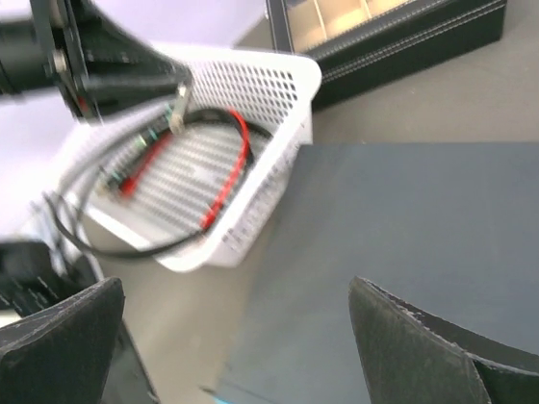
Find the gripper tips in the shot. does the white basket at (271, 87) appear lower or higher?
Higher
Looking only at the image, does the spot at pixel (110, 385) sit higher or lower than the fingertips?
Lower
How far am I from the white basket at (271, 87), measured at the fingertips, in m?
Approximately 0.366 metres
